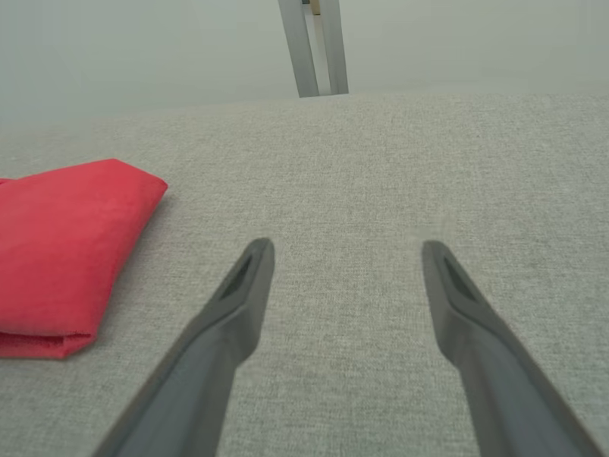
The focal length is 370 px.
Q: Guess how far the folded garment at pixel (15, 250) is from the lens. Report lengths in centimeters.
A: 19.1 cm
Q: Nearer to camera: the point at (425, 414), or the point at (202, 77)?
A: the point at (425, 414)
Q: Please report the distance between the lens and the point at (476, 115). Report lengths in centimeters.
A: 29.4 cm
